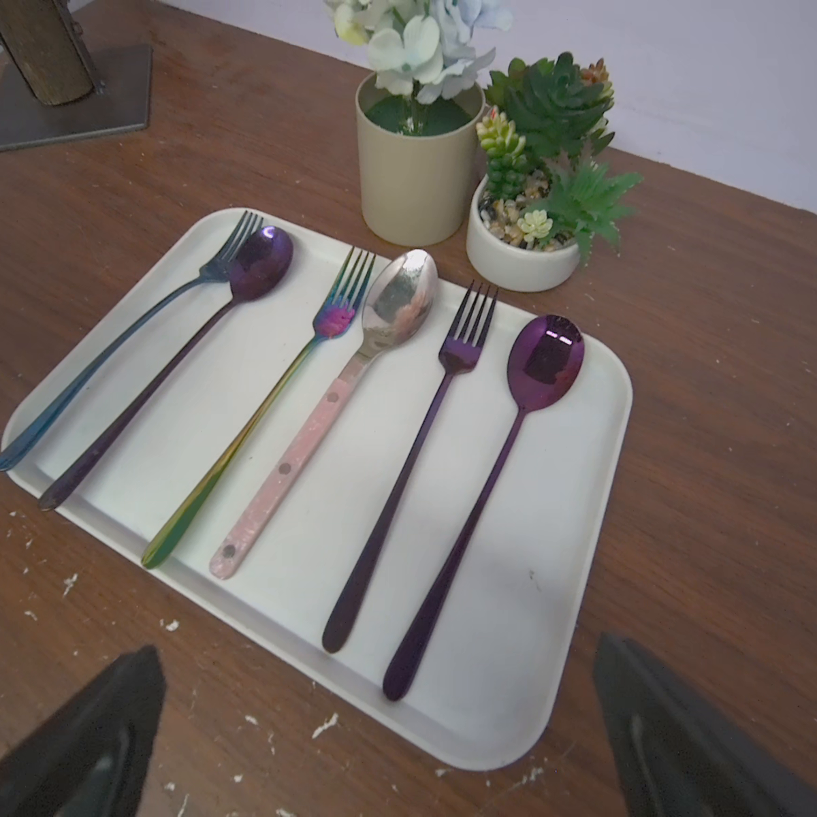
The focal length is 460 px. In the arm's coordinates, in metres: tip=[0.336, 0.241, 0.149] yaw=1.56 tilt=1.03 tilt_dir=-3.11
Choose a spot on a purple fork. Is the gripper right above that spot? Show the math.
Purple fork: at (394, 505)
Spot straight below the gripper: (387, 698)
Error right in the image ≈ 0.005 m
Error up in the image ≈ 0.083 m
Image right, in the arm's axes = (cos(yaw), sin(yaw)) = (cos(1.56), sin(1.56)) = (0.011, 1.000)
Image up, in the arm's axes = (-sin(yaw), cos(yaw)) = (-1.000, 0.011)
Move = error right × image right + error up × image up = 0.005 × (0.011, 1.000) + 0.083 × (-1.000, 0.011) = (-0.083, 0.006) m
Goal = tip + move = (0.336, 0.241) + (-0.083, 0.006) = (0.253, 0.247) m
Distance to move = √((-0.083)² + 0.006²) = 0.083 m
Lined up (within 0.02 m)? 0.083 ≥ 0.02, so no
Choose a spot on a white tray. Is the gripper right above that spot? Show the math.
White tray: at (571, 539)
Spot straight below the gripper: (387, 698)
Error right in the image ≈ 0.093 m
Error up in the image ≈ 0.065 m
Image right, in the arm's axes = (cos(yaw), sin(yaw)) = (cos(1.56), sin(1.56)) = (0.011, 1.000)
Image up, in the arm's axes = (-sin(yaw), cos(yaw)) = (-1.000, 0.011)
Move = error right × image right + error up × image up = 0.093 × (0.011, 1.000) + 0.065 × (-1.000, 0.011) = (-0.064, 0.094) m
Goal = tip + move = (0.336, 0.241) + (-0.064, 0.094) = (0.272, 0.335) m
Distance to move = √((-0.064)² + 0.094²) = 0.114 m
Lined up (within 0.02 m)? 0.114 ≥ 0.02, so no
